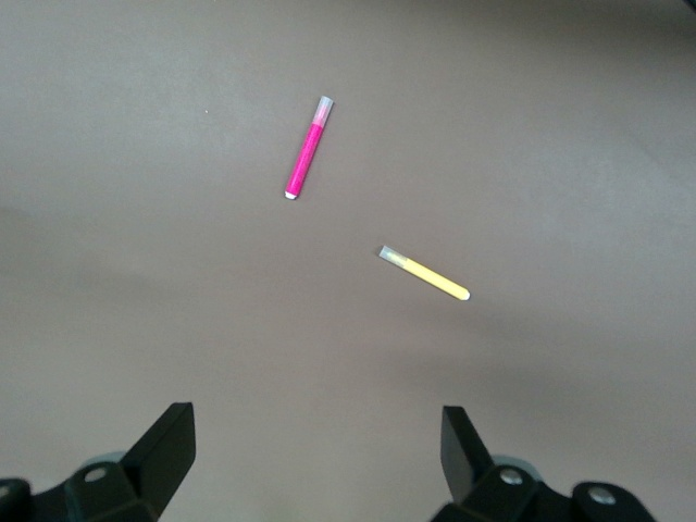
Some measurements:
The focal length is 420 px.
Prompt: How far away does the spot at pixel <145, 247> sit from the point where this was shot? Give it in millimetres.
Response: 565

Prompt: Range to the table near <315, 430>? Give it in millimetres.
Response: 605

Prompt: Quick one: the spot at pixel <211, 473> nearer the lens than the spot at pixel <399, 61>?
Response: Nope.

Prompt: Judging from the image, how far is the spot at pixel <177, 194> from the table near <315, 430>? Give it in millimetres.
Response: 380

Prompt: What's the depth to the spot at pixel <302, 77>? Give it in millimetres.
Response: 528

Prompt: How far back from the lens is the spot at pixel <603, 264>? Give it in millimetres.
Response: 563

Prompt: Looking at this photo, what's the depth of the spot at pixel <177, 194>? Give it in millimetres.
Response: 553

Prompt: the depth at the spot at pixel <207, 177>? Give it in millimetres.
Response: 550

